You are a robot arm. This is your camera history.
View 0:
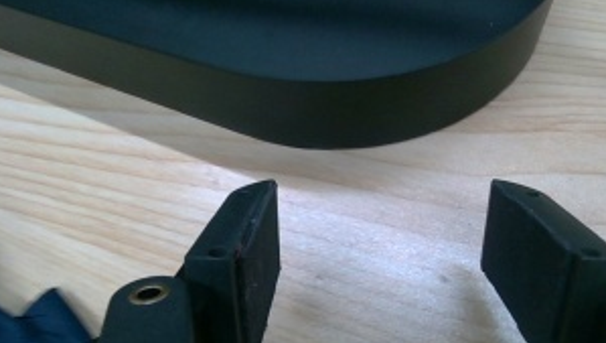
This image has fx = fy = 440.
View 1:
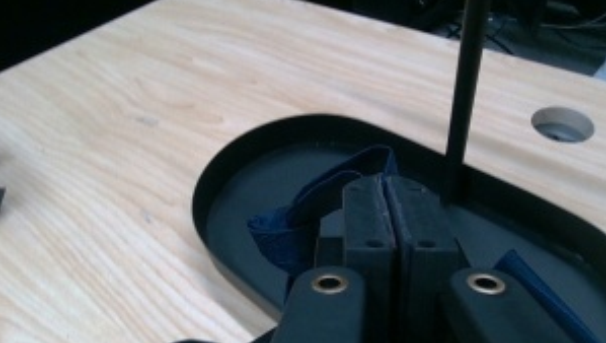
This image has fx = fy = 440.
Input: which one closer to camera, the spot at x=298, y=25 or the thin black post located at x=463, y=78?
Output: the thin black post located at x=463, y=78
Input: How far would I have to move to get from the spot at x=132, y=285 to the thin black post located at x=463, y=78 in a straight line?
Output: 239 millimetres
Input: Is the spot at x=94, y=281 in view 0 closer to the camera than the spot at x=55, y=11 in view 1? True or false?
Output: true
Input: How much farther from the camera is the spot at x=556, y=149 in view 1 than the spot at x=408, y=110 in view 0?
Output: 204 millimetres
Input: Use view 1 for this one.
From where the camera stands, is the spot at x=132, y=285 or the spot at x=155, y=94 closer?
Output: the spot at x=132, y=285
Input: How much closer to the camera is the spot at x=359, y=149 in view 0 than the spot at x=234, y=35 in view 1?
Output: 396 millimetres
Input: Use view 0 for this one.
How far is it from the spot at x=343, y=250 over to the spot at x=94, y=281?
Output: 71 millimetres
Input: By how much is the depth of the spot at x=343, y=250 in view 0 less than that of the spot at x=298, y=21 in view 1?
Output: 424 millimetres
